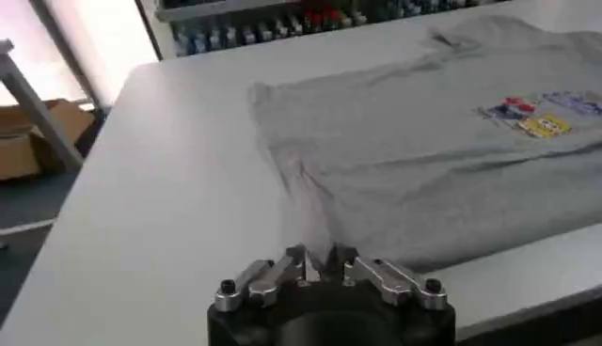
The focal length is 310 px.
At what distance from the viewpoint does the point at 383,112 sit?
409mm

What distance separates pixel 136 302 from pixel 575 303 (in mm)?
329

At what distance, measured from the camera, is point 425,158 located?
323mm

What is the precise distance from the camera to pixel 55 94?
1895mm

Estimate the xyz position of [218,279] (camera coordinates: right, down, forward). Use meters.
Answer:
(-0.068, 0.083, 0.251)

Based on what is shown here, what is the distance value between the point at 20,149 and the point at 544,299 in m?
2.08

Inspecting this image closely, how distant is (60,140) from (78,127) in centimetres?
88.1

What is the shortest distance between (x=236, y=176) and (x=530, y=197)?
28.8cm

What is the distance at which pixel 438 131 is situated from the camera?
14.37 inches

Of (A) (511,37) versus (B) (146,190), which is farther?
(A) (511,37)

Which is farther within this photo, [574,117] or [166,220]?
[574,117]

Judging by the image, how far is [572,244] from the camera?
0.24m

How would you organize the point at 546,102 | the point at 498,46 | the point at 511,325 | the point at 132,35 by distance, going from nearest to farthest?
the point at 511,325, the point at 546,102, the point at 498,46, the point at 132,35

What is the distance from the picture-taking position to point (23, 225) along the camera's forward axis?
54.12 inches

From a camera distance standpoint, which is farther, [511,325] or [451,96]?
[451,96]

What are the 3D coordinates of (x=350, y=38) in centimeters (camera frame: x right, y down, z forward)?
(9.7, -27.9, 62.0)

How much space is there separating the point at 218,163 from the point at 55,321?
0.20 metres

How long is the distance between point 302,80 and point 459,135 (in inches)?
10.10

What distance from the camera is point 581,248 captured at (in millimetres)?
242

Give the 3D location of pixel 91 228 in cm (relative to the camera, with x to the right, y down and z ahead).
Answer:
(-20.9, 5.1, 30.7)

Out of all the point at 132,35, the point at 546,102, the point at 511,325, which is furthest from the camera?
the point at 132,35

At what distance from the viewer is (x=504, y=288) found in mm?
226

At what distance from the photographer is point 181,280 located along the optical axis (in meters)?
0.25
